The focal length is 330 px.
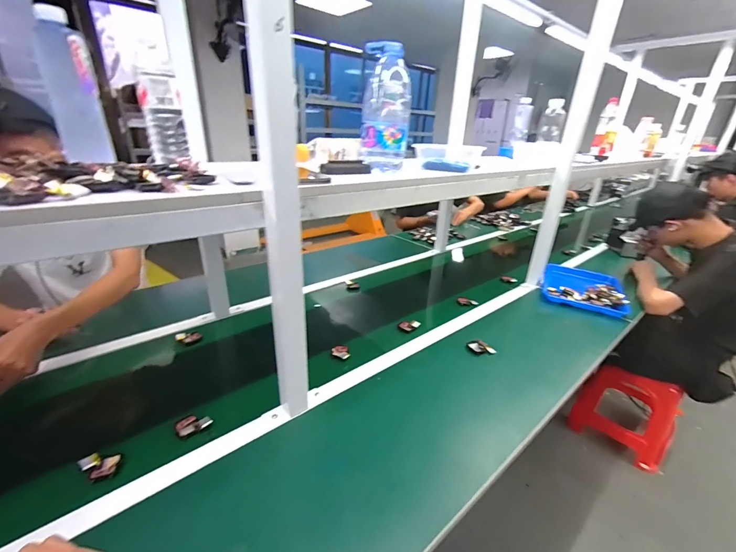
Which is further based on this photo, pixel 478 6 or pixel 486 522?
pixel 478 6

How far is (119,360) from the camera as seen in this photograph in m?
0.77

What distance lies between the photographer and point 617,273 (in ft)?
4.74

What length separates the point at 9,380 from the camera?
61.8cm

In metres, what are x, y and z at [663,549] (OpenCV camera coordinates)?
(0.915, 0.847, 1.006)

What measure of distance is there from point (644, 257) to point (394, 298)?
3.138ft

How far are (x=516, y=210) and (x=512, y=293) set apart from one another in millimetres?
1266

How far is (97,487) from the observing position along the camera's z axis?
478mm

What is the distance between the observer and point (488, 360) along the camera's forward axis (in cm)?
78.4

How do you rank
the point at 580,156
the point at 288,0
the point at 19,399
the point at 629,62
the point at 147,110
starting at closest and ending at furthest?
the point at 288,0 < the point at 147,110 < the point at 19,399 < the point at 580,156 < the point at 629,62

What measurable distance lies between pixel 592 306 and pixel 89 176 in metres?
1.23

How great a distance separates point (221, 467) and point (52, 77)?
24.88 inches

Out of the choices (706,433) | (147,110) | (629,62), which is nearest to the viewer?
(147,110)

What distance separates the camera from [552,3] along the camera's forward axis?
196.8 cm

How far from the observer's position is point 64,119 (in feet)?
1.68

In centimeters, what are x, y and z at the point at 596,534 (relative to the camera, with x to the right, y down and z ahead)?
(73.4, 83.1, 104.6)

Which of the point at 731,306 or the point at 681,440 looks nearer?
the point at 731,306

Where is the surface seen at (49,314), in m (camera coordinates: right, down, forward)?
(-0.690, 0.084, 0.704)

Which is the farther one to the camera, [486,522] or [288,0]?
[486,522]

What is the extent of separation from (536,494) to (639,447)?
0.58 meters

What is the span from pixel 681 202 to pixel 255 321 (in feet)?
4.59

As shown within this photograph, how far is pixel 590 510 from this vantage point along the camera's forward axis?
1118 mm

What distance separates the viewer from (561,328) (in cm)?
95.5
